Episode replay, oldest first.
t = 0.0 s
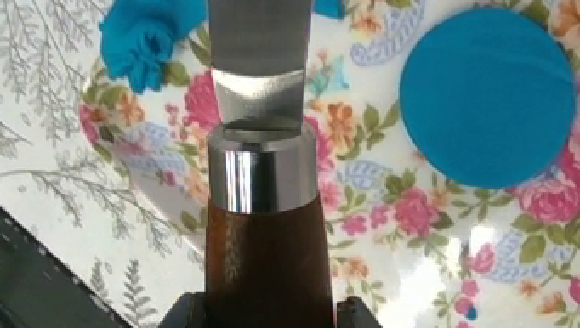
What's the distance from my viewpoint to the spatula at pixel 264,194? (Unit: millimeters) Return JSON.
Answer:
{"value_mm": 121}
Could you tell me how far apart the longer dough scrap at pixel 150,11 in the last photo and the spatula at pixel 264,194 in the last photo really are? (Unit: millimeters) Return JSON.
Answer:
{"value_mm": 192}
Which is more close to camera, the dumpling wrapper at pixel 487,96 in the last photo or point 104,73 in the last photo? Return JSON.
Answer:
{"value": "dumpling wrapper at pixel 487,96 in the last photo"}
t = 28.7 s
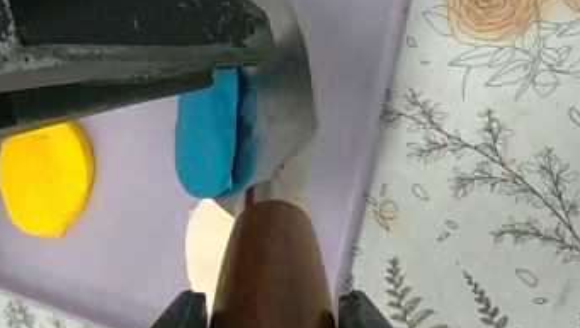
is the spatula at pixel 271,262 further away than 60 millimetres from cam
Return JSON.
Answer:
{"value": true}
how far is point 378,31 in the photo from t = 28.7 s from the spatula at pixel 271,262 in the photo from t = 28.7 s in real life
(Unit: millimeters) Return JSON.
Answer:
{"value_mm": 182}
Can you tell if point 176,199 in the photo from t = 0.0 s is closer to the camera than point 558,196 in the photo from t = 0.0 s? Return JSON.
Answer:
{"value": false}
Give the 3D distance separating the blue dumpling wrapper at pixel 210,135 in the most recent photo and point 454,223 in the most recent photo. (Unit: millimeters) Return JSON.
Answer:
{"value_mm": 98}
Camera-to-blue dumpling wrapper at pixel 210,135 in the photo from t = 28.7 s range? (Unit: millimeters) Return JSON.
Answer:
{"value_mm": 252}
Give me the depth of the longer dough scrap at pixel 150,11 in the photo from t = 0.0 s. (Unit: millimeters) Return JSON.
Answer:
{"value_mm": 294}
